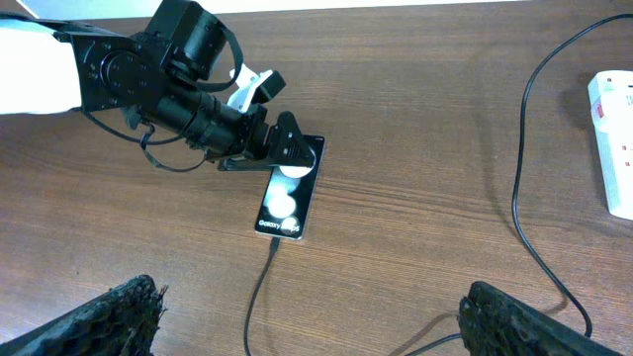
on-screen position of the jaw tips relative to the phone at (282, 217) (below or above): Below.
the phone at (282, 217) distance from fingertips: 36.2 centimeters.
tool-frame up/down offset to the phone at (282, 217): 16.8 centimeters down.
